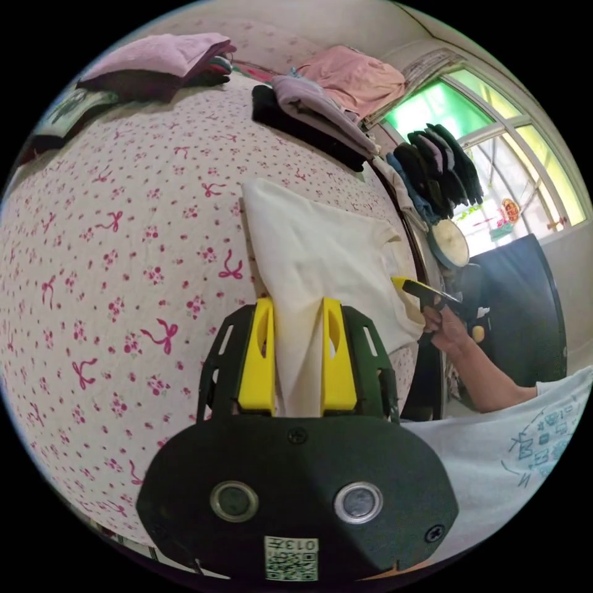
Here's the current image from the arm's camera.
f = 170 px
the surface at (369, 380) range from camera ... 0.07 metres
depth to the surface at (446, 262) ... 0.69 metres
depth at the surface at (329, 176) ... 0.32 metres
